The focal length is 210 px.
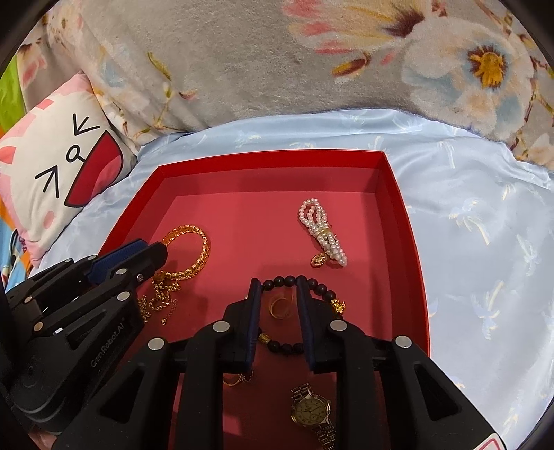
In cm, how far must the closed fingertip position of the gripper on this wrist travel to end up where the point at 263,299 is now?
2.8

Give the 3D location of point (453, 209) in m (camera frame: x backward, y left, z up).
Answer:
(-0.158, -0.172, 0.023)

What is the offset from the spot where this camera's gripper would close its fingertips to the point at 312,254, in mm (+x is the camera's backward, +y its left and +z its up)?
(-39, -26, 19)

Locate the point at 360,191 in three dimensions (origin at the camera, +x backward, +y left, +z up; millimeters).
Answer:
(-200, -81, 41)

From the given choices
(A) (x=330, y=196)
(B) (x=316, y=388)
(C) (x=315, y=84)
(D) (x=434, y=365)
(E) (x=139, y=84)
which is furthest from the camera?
(E) (x=139, y=84)

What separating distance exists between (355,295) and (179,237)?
0.172 meters

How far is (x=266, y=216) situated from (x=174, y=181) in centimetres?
12.6

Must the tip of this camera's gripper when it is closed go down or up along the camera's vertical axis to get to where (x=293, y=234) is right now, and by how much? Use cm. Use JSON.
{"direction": "up", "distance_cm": 3.5}

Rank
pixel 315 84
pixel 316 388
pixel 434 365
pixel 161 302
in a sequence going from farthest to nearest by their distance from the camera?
pixel 315 84 > pixel 161 302 > pixel 316 388 > pixel 434 365

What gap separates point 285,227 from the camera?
19.0 centimetres

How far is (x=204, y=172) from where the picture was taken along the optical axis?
21.5 centimetres

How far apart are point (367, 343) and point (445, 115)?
0.322m

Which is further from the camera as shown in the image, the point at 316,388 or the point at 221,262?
the point at 221,262

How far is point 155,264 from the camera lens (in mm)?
130

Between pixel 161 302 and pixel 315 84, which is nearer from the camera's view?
pixel 161 302

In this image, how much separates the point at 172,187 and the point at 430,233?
0.283 m

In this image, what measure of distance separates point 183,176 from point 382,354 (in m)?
0.243

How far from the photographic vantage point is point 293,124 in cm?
26.4

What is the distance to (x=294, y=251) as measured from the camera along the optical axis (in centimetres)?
17.3

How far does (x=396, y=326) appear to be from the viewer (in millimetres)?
113

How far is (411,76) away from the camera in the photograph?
17.7cm

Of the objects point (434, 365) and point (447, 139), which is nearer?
point (434, 365)

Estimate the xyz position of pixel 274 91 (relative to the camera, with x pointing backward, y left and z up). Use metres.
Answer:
(-0.264, 0.006, 0.206)

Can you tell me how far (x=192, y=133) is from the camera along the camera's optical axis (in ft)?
1.152

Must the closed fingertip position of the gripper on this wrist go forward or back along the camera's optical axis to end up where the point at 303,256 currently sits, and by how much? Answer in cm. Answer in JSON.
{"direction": "forward", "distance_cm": 3.9}

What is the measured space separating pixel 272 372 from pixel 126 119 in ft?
1.799

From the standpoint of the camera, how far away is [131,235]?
7.13 inches
